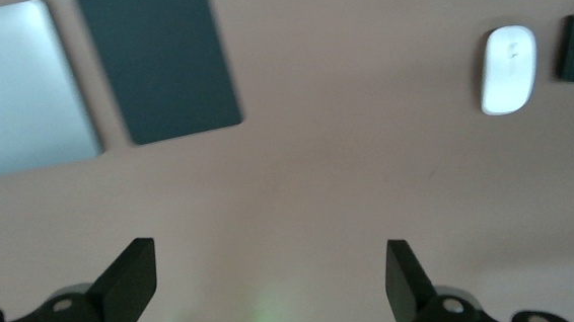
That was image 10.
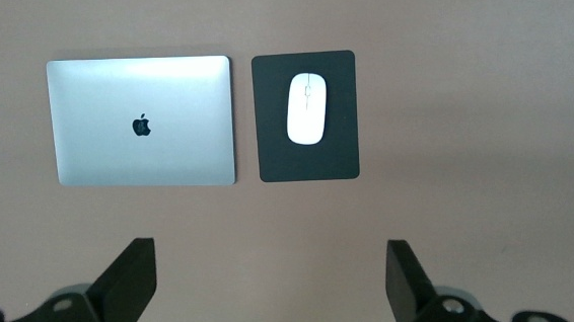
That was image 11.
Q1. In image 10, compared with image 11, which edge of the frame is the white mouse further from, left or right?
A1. left

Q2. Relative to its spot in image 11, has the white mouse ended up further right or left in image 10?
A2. right

